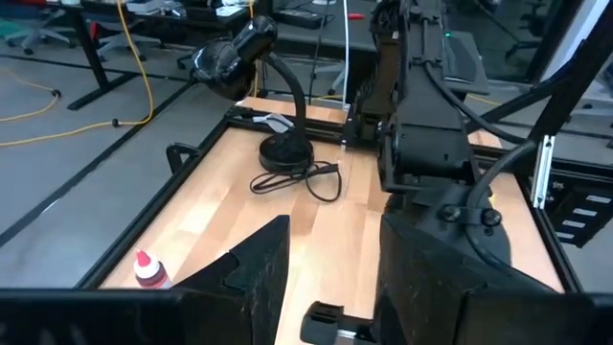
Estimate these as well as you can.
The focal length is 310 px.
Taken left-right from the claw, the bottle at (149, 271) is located 0.215 m to the left.
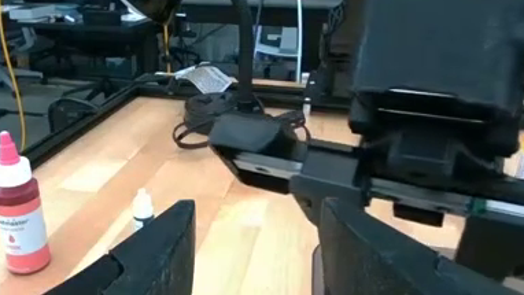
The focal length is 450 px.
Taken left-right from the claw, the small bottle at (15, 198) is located 0.170 m to the left.
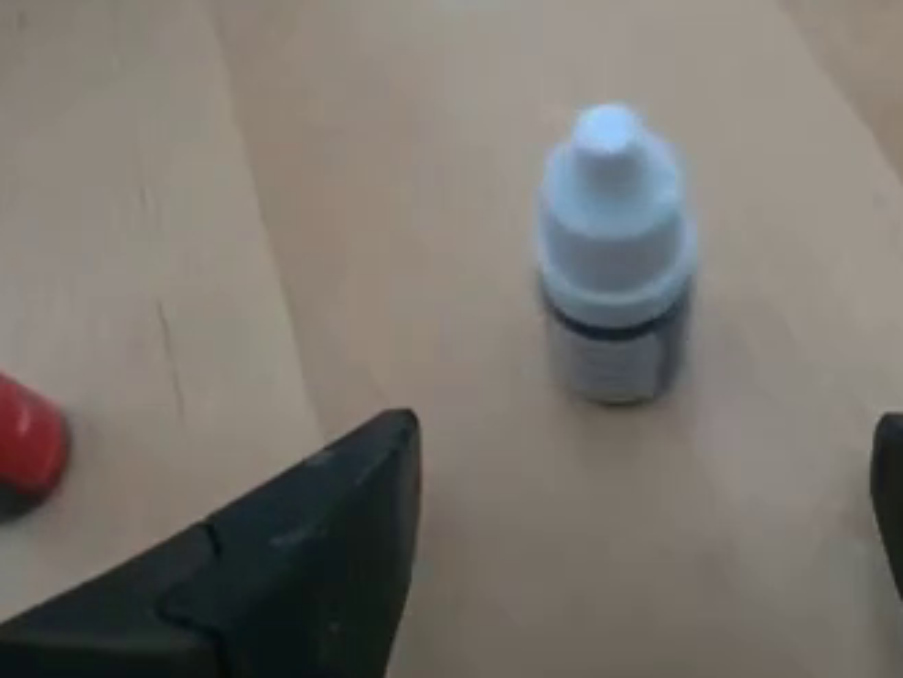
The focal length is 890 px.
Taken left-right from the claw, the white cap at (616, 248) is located 0.005 m to the left.
